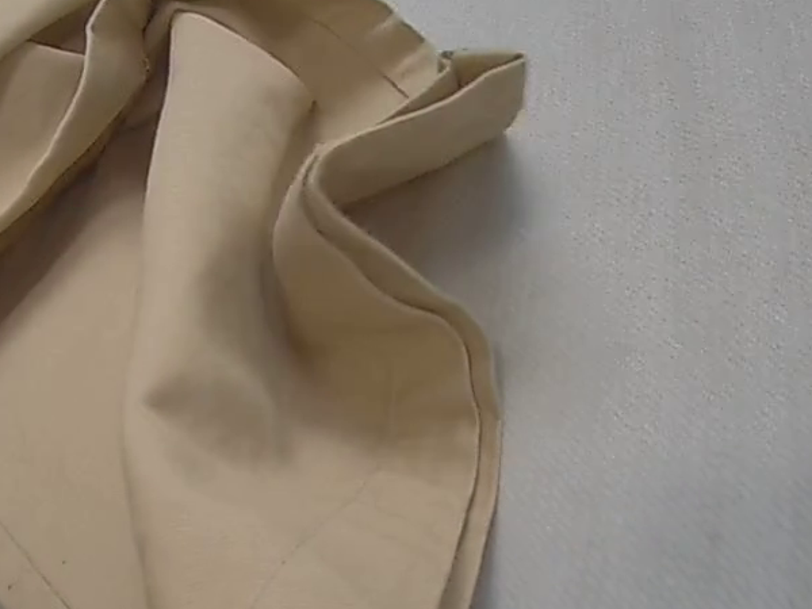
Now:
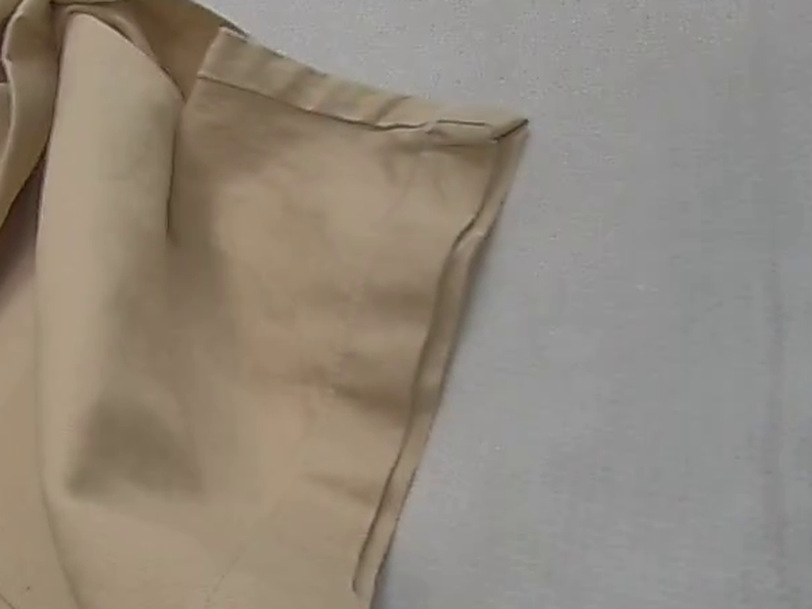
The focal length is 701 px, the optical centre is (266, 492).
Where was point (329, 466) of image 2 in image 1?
moved
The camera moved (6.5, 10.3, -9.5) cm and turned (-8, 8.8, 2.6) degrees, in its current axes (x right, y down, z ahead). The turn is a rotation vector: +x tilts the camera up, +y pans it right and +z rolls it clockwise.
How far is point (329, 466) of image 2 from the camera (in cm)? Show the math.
In image 1: it moved, so can't triangulate
Estimated depth: about 14.4 cm
